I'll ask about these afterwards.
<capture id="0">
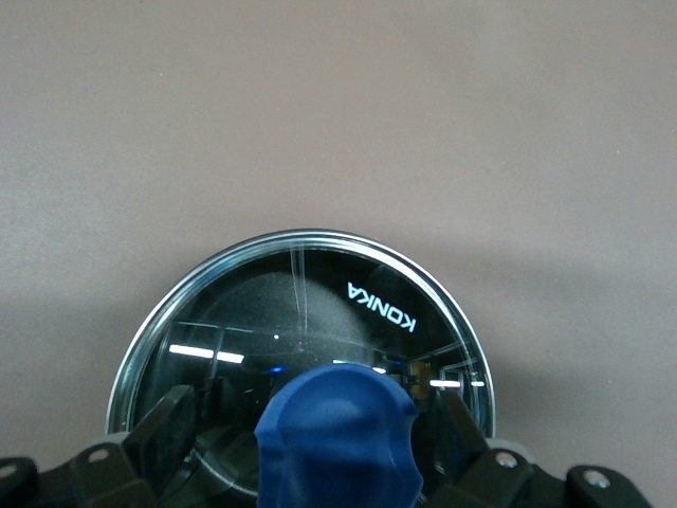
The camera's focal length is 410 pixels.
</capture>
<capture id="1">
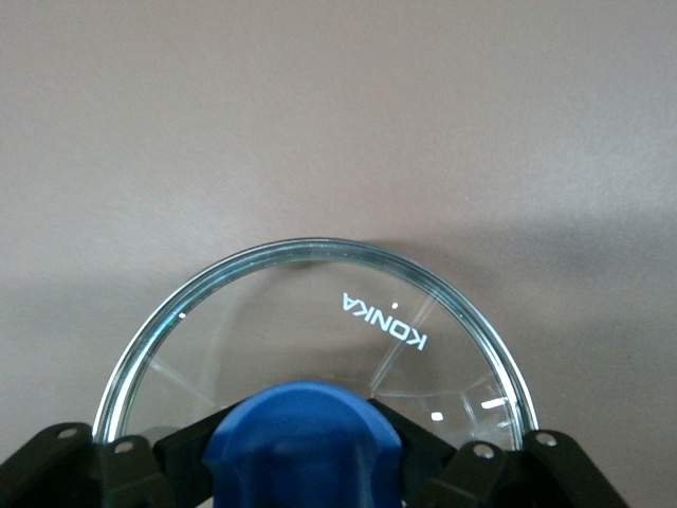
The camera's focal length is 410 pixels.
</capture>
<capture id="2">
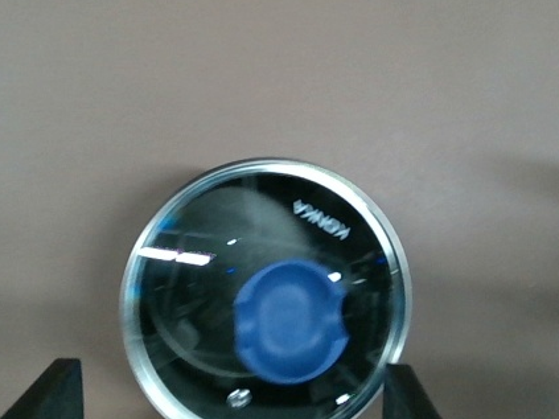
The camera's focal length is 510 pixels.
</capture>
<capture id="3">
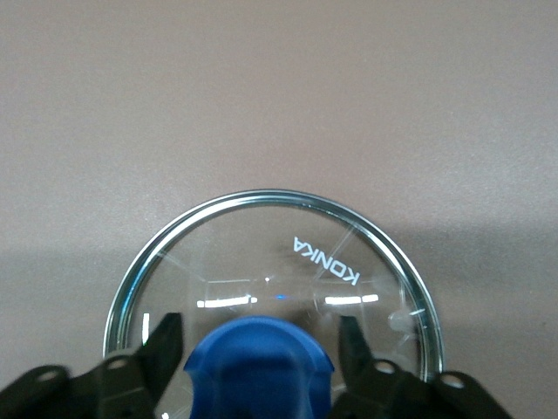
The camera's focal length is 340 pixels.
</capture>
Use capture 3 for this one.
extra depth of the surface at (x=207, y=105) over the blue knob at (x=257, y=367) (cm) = 6.4
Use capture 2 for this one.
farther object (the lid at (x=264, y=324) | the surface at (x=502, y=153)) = surface at (x=502, y=153)
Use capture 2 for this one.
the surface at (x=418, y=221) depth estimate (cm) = 41.7
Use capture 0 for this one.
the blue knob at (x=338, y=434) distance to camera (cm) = 14.8
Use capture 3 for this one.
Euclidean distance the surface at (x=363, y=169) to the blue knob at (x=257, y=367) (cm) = 11.3
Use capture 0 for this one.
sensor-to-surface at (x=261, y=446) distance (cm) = 14.1
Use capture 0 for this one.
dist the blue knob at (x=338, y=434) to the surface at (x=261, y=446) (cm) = 2.8
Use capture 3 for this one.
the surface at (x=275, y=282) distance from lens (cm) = 18.2
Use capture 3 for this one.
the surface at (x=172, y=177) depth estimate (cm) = 19.0
